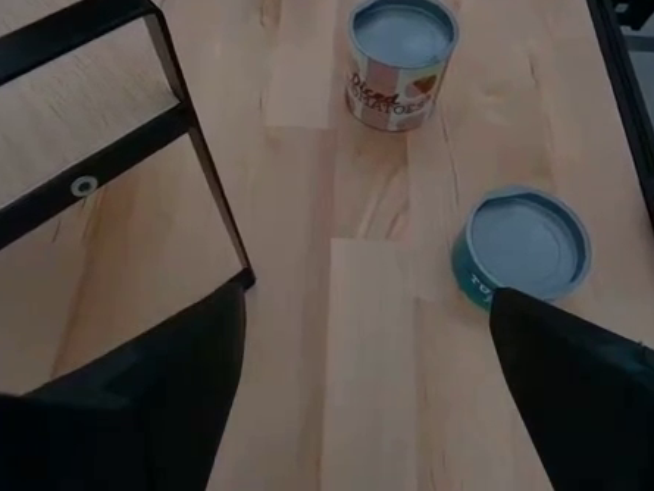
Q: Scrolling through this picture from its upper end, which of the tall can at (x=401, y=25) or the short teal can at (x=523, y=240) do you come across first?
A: the tall can
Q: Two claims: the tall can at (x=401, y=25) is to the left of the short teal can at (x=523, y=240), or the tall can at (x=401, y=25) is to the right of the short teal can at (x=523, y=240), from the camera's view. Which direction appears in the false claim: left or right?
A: right
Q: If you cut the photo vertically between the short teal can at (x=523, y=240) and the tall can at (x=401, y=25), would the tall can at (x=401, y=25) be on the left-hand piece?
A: yes
